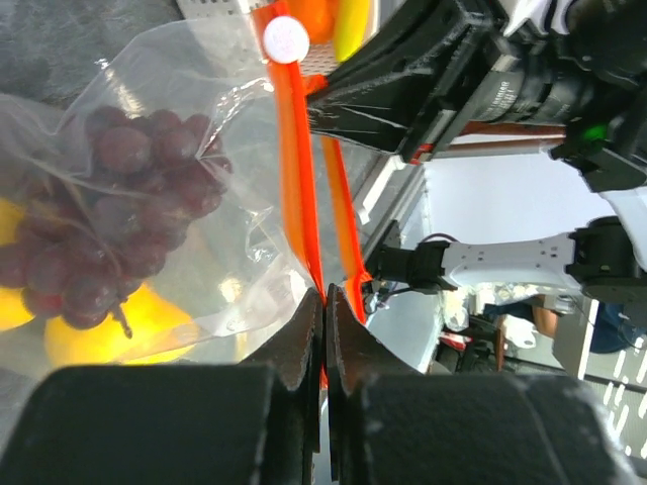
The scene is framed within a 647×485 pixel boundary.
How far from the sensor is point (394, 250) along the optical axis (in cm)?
72.9

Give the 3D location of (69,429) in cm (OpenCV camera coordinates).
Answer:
(-2.0, 1.5, 3.1)

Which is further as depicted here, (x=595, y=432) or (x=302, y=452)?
(x=302, y=452)

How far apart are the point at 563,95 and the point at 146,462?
280 mm

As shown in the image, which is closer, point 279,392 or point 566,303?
point 279,392

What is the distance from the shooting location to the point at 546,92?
0.764 ft

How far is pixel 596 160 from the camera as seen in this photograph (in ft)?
0.846

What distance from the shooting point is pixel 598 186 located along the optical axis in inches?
11.13

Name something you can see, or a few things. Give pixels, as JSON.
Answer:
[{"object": "zipper", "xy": [298, 172]}]

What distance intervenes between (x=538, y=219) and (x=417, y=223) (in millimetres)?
263

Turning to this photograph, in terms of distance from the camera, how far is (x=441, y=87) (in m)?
0.219

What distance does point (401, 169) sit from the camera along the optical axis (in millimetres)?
812

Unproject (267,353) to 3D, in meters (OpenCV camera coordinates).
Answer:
(-0.013, 0.024, 0.086)

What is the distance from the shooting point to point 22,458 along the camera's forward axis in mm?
30

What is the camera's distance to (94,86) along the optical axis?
0.274m

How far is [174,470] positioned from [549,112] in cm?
27.9

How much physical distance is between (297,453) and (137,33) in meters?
0.334

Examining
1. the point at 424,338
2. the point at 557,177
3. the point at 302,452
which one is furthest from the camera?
the point at 424,338
